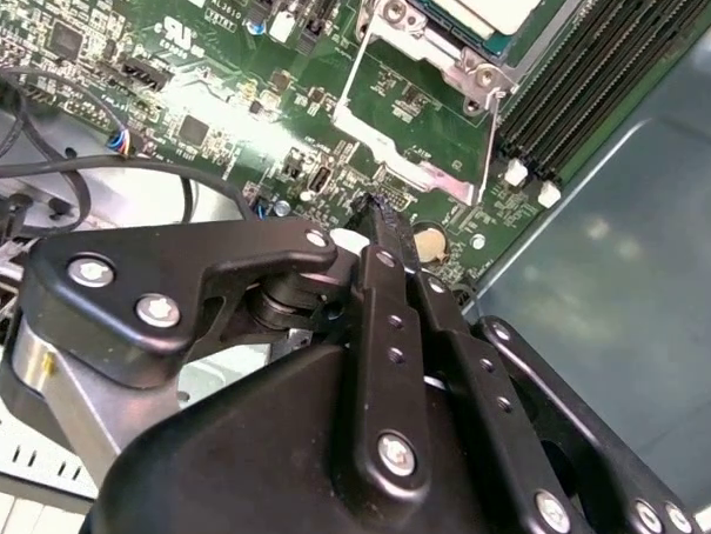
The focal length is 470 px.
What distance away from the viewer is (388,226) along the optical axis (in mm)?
156

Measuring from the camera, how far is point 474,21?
18.2 cm

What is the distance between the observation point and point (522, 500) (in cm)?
6.8

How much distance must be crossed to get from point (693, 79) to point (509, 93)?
72mm

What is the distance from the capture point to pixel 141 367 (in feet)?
0.224

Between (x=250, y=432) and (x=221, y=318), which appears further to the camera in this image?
(x=221, y=318)

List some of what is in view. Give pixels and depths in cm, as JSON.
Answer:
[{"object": "cpu", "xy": [488, 4], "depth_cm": 17.8}]

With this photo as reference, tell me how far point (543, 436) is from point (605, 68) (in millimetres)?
163

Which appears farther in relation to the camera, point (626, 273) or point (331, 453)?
point (626, 273)

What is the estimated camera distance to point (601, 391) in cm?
16.1

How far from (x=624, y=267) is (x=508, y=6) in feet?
0.360

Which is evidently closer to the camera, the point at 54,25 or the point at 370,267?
the point at 370,267

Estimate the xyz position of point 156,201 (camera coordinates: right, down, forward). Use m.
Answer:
(-0.103, -0.034, 0.239)

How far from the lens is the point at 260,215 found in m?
0.206

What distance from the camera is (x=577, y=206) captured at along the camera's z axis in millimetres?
217

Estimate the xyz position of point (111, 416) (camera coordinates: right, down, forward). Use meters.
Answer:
(-0.035, 0.021, 0.066)

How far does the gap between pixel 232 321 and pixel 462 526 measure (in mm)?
66

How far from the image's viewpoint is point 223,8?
0.596 feet
